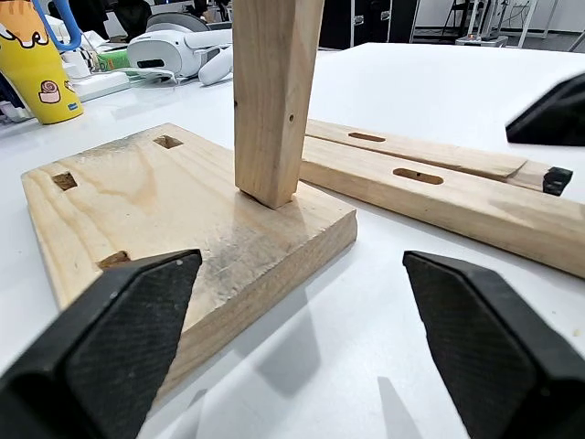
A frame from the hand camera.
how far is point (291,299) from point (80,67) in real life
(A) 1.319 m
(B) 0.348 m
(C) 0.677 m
(C)
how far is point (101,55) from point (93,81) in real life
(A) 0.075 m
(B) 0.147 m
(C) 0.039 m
(B)
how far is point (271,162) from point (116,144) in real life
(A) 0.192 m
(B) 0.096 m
(A)
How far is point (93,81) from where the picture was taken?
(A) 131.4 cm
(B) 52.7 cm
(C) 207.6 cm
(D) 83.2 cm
(B)
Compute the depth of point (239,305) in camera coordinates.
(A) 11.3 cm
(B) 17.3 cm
(A)
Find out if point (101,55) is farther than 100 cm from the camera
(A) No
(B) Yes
(A)
